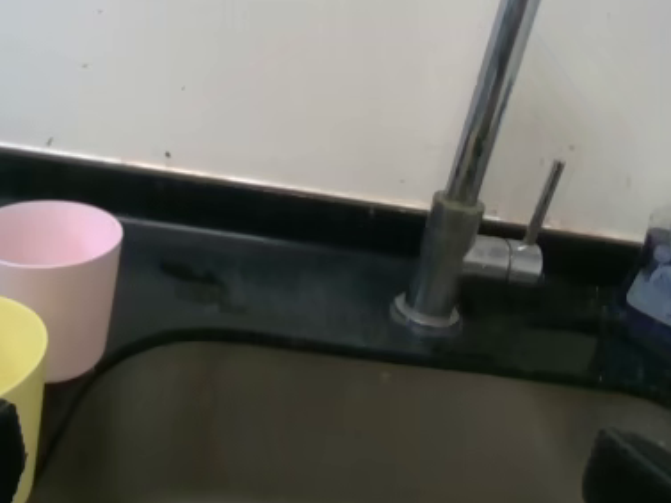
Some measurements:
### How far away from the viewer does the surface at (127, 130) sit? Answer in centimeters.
The camera is 46.8 cm from the surface at (127, 130).

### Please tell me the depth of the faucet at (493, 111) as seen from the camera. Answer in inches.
Depth: 14.7 in.

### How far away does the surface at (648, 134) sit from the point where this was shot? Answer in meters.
It's 0.492 m away.

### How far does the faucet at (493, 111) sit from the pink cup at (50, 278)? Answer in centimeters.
They're about 27.7 cm apart.

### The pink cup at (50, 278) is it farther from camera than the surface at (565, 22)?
No.

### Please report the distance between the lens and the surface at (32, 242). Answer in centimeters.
31.6 cm.

